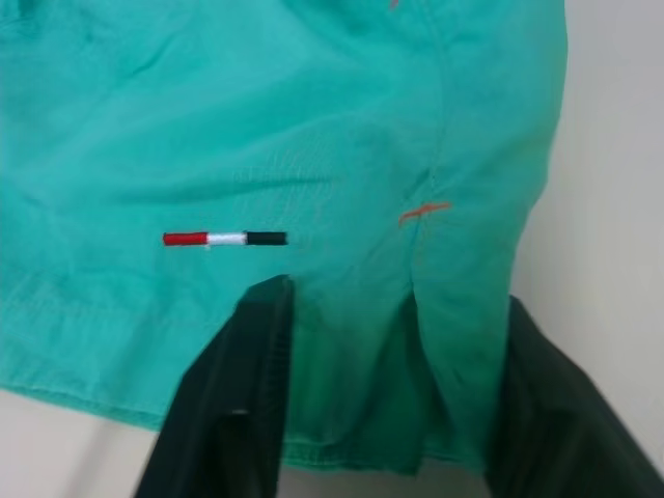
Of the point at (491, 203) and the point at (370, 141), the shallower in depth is the point at (491, 203).
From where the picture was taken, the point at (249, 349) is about 7 cm away.
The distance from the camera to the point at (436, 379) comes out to 7 cm.
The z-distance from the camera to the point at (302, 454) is 8 cm.
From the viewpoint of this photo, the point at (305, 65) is 13 cm away.
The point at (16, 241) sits 13 cm from the camera.
